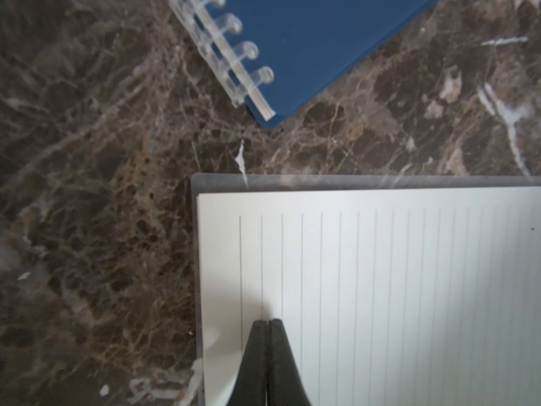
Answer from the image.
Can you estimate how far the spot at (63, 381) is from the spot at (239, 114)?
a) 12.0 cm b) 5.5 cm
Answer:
a)
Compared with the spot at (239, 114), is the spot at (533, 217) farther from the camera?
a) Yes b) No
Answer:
a)
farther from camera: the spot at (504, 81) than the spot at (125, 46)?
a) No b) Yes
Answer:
b)
